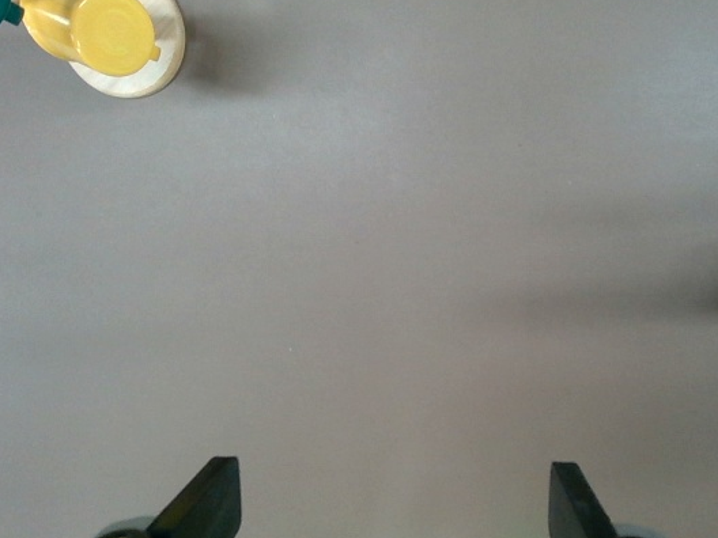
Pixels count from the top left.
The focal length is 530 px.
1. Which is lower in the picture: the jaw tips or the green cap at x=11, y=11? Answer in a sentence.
The jaw tips are lower in the picture.
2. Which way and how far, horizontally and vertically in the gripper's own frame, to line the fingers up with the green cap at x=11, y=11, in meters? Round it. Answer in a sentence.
In the gripper's frame, pointing the fingers straight at the green cap at x=11, y=11 calls for a shift of 0.25 m left and 0.22 m up.
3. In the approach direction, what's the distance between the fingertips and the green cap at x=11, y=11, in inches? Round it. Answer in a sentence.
The remaining forward travel before the fingers are even with the green cap at x=11, y=11 is 7 in.
